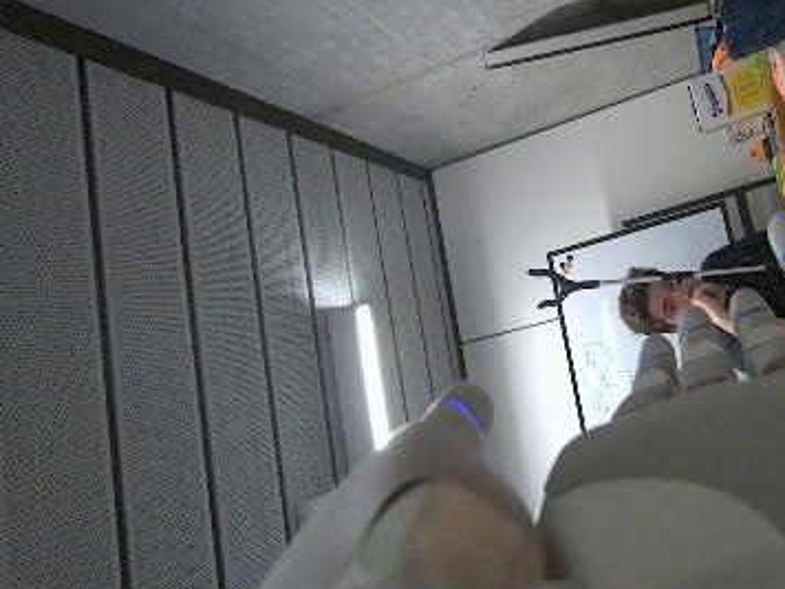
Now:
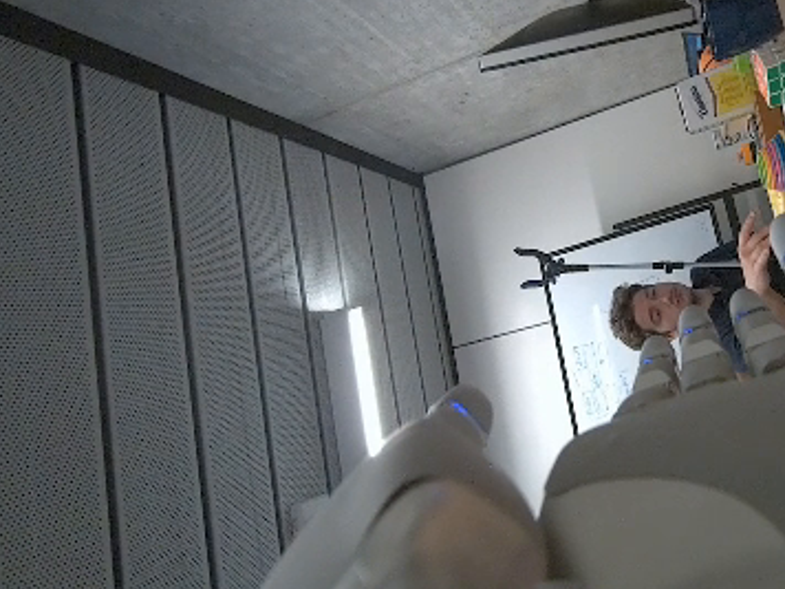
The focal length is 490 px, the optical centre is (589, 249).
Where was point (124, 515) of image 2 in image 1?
[131, 513]
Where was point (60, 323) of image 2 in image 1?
[66, 320]
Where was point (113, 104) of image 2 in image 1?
[120, 100]
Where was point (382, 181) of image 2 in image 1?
[391, 177]
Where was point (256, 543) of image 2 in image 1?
[265, 537]
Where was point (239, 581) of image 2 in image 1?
[248, 575]
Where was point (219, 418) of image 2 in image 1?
[226, 415]
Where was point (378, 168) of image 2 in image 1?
[386, 163]
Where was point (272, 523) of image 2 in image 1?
[279, 518]
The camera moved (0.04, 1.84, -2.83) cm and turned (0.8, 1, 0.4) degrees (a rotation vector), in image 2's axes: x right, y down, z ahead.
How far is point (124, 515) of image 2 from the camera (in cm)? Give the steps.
Same point in image 1: (131, 513)
Lens distortion: small, but non-square pixels can throw off triangulation
Estimated depth ≈ 117.5 cm
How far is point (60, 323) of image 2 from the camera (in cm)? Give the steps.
Same point in image 1: (66, 320)
Lens distortion: small
Corrected for the turn = (66, 320) rotated by (-0.8, -1, -0.4) degrees = (47, 332)
Shift in x = 47 - 60 = -13 px
Pixels from centre = 47 - 589 = -542 px
Depth = (focal length * move right - pixels from centre * move ahead) / shift = (490 * 0.04 - (-542) * (-2.83)) / (-13) = (19.6 - 1533.86) / (-13) = -1514.26 / (-13) = 116.5 cm
